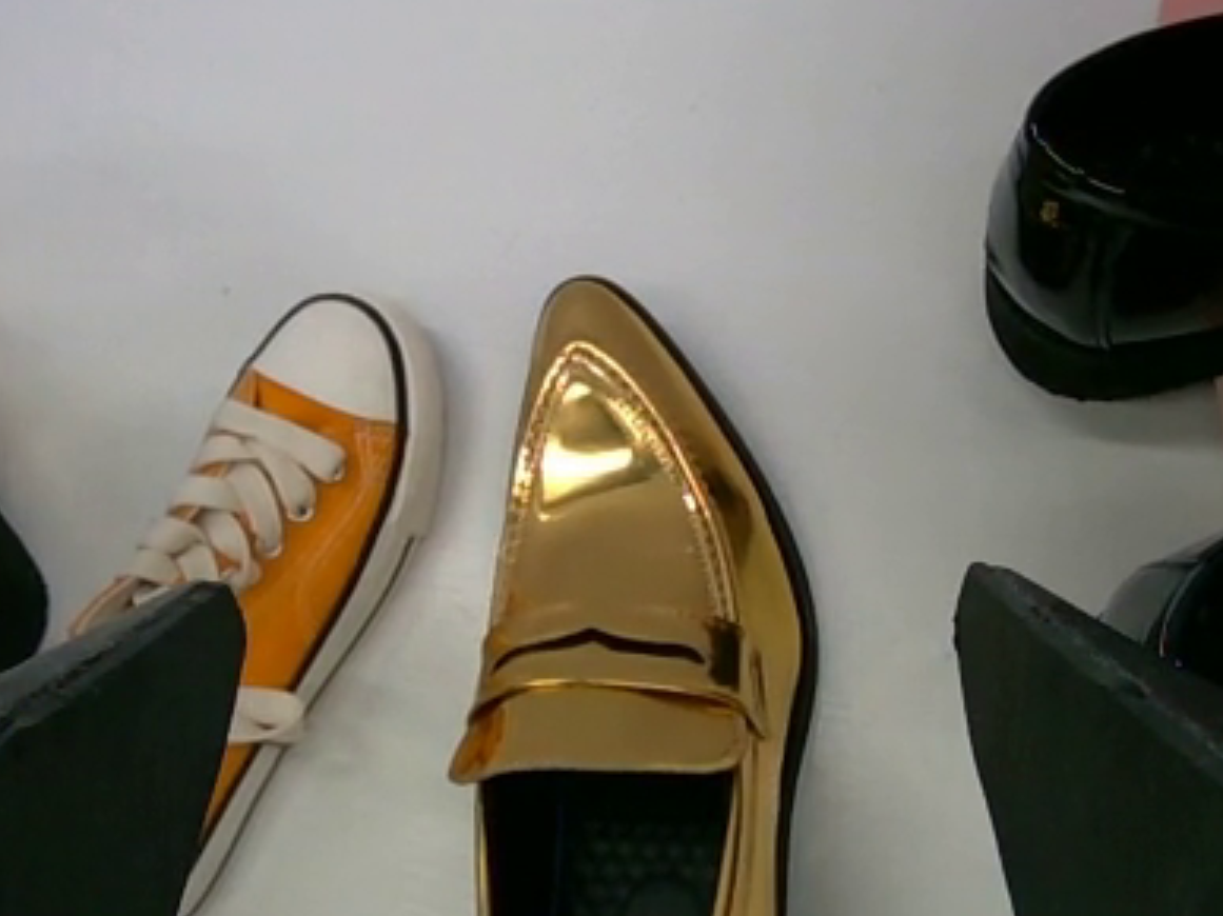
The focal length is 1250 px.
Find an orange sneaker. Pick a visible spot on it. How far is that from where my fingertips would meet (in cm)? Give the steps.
Where the fingertips would meet: pixel (594, 603), depth ≈ 14.9 cm
Orange sneaker: pixel (304, 503), depth ≈ 42.5 cm
Ahead = object depth − fingertip depth = 42.5 − 14.9 = 27.6 cm
Right of the fingertips ≈ -10.8 cm
Down from the fingertips ≈ 0.2 cm
Total distance = √(ahead² + right² + down²) = √(27.6² + (-10.8)² + 0.2²) = 29.6 cm
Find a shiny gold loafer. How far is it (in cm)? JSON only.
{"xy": [636, 734], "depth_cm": 33.4}
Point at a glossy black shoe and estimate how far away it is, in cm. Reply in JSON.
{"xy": [1183, 210], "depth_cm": 30.8}
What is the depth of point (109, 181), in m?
0.560
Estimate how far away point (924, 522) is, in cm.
41.8
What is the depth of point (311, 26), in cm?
55.9
